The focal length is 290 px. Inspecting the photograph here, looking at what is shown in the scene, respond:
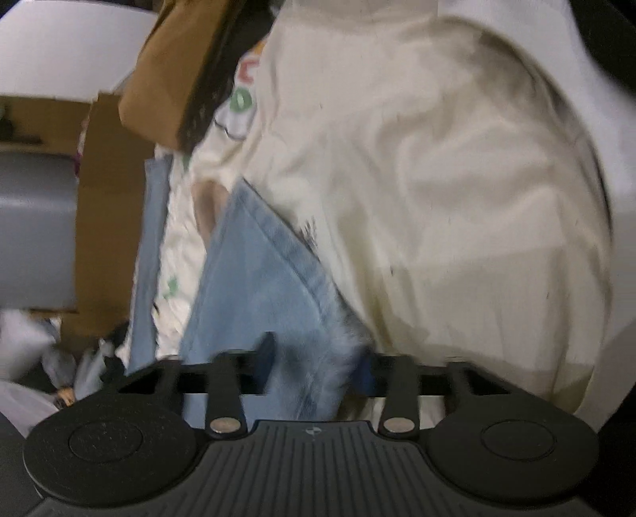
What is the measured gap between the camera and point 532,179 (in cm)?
8.7

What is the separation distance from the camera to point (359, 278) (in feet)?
0.49

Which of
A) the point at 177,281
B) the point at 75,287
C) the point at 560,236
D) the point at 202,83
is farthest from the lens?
the point at 75,287

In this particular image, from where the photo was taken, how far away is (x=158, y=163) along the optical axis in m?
0.54

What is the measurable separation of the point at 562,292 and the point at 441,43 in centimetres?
13.5

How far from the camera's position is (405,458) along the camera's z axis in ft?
0.15

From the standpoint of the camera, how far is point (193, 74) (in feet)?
0.93

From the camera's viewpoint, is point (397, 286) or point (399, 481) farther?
point (397, 286)

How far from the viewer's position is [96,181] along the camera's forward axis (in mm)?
573

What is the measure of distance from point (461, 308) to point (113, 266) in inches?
38.08

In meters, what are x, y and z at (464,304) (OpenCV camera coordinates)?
(0.063, 0.018, 0.109)

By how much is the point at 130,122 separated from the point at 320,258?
15.91 inches

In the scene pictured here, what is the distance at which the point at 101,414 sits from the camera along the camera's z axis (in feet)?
0.16

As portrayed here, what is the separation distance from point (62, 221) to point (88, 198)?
16.8 centimetres

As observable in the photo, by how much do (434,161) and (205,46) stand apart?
308 millimetres

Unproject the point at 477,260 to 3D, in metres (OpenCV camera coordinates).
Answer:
(0.067, 0.000, 0.106)

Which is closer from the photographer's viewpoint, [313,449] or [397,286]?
[313,449]

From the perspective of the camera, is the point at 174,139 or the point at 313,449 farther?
the point at 174,139

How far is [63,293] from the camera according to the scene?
763mm

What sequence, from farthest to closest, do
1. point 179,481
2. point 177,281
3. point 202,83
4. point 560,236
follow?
point 177,281 → point 202,83 → point 560,236 → point 179,481

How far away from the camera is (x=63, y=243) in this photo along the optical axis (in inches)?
26.56

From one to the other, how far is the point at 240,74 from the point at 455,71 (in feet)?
0.79

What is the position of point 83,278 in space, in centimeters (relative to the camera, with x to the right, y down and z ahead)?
(-73.7, 5.8, 75.2)
